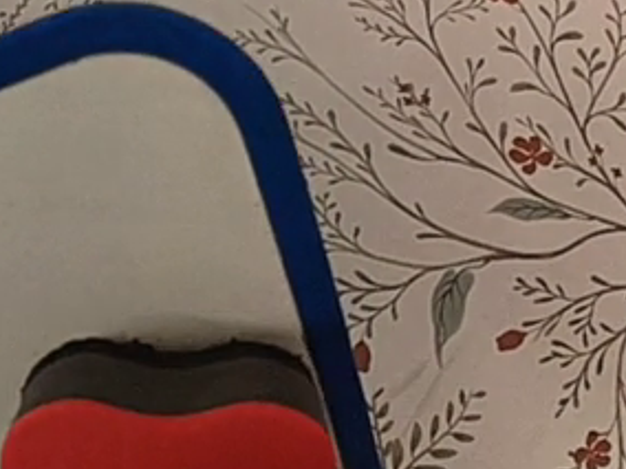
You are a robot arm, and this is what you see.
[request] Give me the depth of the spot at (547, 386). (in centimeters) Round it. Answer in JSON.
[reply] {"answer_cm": 24}
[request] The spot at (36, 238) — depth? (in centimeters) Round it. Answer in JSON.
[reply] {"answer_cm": 8}
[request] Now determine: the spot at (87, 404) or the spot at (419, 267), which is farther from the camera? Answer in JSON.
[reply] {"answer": "spot at (419, 267)"}
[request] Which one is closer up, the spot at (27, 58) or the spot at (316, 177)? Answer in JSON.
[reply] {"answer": "spot at (27, 58)"}
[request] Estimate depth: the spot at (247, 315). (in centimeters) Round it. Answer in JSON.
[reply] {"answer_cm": 9}
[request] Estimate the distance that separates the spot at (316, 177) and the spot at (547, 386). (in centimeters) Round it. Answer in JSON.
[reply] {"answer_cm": 11}
